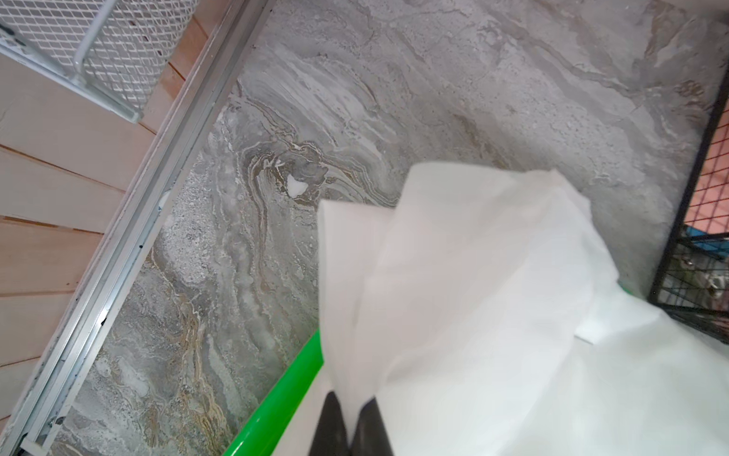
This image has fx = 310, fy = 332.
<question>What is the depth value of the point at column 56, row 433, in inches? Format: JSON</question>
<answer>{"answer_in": 10.7}</answer>
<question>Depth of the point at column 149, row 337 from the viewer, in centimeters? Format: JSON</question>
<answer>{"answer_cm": 27.9}</answer>
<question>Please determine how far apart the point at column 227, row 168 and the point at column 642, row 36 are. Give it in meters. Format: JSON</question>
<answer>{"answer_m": 0.412}</answer>
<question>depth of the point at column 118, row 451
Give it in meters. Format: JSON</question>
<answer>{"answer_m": 0.268}</answer>
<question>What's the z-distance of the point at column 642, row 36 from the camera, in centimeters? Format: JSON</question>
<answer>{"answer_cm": 31.0}</answer>
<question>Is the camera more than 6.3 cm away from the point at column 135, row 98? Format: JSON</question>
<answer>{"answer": true}</answer>
